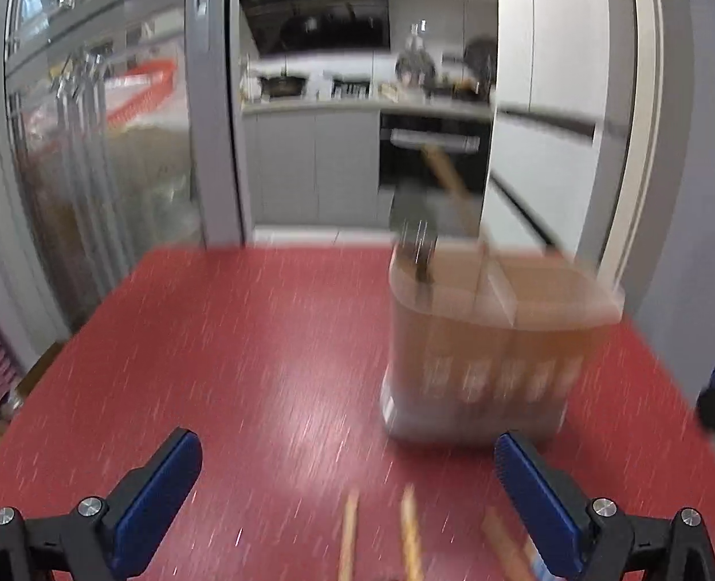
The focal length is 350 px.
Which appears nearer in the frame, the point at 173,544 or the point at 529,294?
the point at 173,544

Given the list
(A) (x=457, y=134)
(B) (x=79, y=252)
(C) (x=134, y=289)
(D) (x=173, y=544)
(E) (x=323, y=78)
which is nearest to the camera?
(D) (x=173, y=544)

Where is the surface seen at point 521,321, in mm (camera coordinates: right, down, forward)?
(93, 16, 186)

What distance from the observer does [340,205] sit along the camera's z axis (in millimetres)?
2052

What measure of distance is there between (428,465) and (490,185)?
51.83 inches

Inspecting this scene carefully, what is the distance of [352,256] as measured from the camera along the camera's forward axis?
547 millimetres

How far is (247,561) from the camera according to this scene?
169 millimetres

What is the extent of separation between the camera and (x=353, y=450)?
25.2cm

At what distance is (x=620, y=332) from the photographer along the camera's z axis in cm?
38.3

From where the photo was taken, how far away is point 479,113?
165.1cm

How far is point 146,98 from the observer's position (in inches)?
22.93

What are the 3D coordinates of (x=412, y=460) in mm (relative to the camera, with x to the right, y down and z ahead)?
(43, 128, 243)

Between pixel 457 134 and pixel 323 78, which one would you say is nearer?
pixel 457 134

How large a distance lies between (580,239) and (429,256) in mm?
521

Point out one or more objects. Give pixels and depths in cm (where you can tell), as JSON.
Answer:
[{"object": "dark spoon", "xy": [416, 236], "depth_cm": 23.9}, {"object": "translucent beige utensil holder", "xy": [494, 351], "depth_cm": 20.3}, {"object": "red speckled table", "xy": [230, 368], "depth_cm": 32.8}, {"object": "wooden chopstick", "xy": [451, 185]}]

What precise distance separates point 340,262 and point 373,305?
125 millimetres

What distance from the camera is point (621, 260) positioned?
446 millimetres

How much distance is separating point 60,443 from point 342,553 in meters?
0.281
